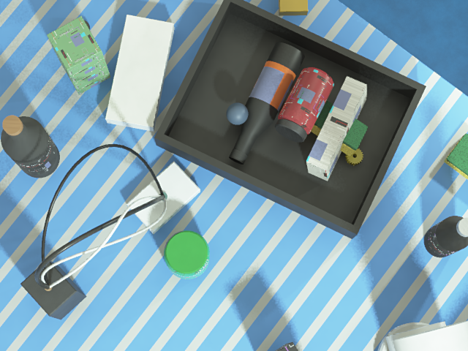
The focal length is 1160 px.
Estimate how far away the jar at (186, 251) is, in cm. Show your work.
Actual size ≈ 8.5 cm
Endpoints: (186, 230), (186, 278)
Apparent size = 278 - 230 = 48 px
Distance from the camera = focal length · actual size / apparent size = 1160 · 8.5 / 48 = 205.4 cm
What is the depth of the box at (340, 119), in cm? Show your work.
Actual size ≈ 18.6 cm
Endpoints: (315, 174), (359, 81)
Apparent size = √((359 - 315)² + (174 - 81)²) = 103 px
Distance from the camera = focal length · actual size / apparent size = 1160 · 18.6 / 103 = 209.5 cm
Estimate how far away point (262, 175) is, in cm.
214.1
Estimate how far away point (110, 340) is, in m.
2.090
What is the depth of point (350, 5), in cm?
301.0
